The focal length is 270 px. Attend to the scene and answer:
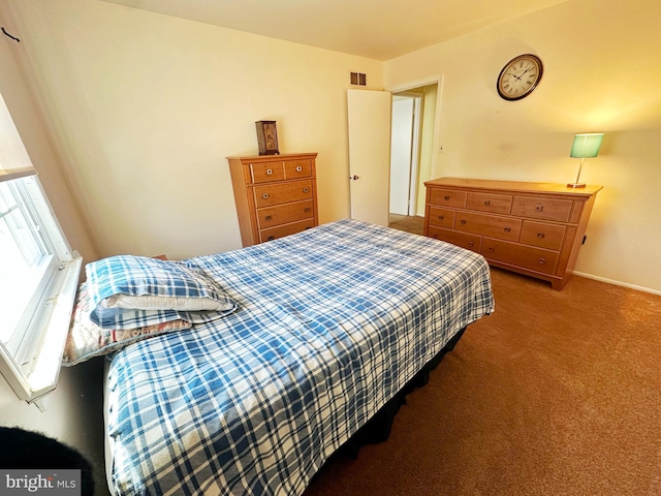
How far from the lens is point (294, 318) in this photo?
1.10 meters

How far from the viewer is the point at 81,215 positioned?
217cm

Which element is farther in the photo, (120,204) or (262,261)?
(120,204)

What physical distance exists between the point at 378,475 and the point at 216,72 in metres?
3.28

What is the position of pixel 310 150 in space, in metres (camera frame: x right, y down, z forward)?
(-0.26, -1.24, 3.38)

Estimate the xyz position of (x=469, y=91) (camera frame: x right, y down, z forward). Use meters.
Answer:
(1.59, -1.79, 3.04)

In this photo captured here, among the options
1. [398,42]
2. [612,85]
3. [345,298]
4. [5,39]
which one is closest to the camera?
[345,298]

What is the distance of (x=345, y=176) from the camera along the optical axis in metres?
3.81

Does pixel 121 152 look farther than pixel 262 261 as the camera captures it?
Yes

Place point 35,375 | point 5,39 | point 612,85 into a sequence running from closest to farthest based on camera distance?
point 35,375 < point 5,39 < point 612,85

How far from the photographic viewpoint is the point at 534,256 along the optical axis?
2529 millimetres

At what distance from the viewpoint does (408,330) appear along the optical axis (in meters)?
1.16

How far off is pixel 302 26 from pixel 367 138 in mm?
1538

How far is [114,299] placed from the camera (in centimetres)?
94

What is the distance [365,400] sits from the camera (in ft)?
3.44

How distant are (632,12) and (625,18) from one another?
0.13ft

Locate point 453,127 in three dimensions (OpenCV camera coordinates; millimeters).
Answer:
(1519, -1481, 3271)

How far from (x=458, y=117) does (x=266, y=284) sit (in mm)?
3141

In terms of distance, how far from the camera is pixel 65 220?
1.78 m

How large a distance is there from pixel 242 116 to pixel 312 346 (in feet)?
8.72

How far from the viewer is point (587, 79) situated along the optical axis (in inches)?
91.4

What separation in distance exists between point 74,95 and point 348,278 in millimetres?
2478
